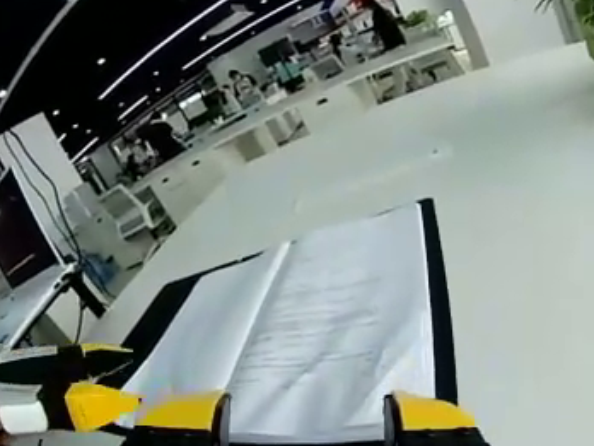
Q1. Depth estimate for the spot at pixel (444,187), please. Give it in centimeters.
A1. 44.4

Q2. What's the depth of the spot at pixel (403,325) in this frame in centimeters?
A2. 26.5

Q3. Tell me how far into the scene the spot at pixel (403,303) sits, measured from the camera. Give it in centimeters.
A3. 28.9

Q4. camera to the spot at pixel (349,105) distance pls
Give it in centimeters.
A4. 237.6

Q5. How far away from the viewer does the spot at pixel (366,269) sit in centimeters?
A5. 36.0

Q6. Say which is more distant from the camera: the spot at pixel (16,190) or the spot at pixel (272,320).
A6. spot at pixel (16,190)

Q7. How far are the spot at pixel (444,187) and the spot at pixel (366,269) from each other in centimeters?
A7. 17.6

